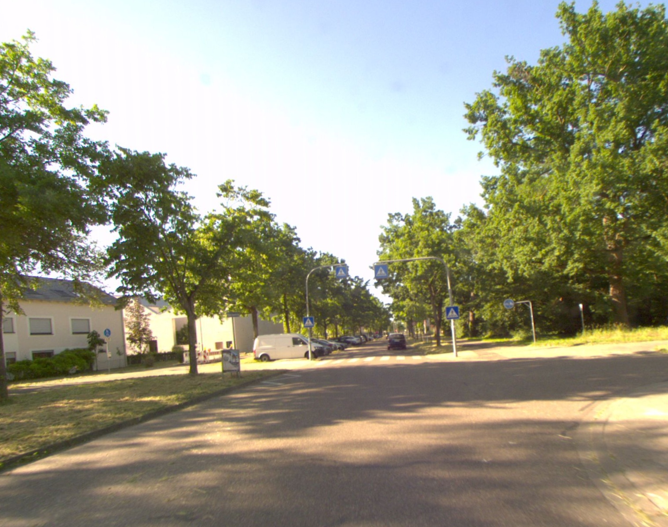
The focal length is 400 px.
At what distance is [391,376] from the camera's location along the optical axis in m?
14.3

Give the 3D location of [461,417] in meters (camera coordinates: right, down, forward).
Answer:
(2.44, 2.88, 6.97)

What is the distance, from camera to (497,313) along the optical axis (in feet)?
142

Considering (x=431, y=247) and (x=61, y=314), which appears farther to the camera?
(x=61, y=314)

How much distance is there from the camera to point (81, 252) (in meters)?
23.1

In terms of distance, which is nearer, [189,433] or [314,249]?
[189,433]

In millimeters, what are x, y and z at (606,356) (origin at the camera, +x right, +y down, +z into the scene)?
(11788, 3872, 15647)

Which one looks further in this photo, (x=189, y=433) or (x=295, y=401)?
(x=295, y=401)

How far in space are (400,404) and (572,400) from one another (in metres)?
3.67

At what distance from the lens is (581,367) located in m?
12.5

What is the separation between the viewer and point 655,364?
11.7 m

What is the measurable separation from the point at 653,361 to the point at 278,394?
514 inches

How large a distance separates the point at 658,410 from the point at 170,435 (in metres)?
8.95

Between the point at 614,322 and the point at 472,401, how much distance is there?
24.5 m

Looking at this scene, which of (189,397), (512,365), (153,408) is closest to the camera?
(153,408)

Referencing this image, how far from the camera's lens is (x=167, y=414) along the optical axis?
967 cm

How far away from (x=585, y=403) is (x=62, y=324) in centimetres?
4416

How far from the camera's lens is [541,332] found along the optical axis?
30787mm

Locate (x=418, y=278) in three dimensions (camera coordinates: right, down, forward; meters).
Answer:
(6.39, 1.08, 29.12)

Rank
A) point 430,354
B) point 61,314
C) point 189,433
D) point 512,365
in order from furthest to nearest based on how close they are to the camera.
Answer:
point 61,314 > point 430,354 > point 512,365 > point 189,433

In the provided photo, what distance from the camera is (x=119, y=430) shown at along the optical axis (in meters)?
8.09

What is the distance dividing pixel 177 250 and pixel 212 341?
46.9 m

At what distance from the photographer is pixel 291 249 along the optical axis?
107 feet
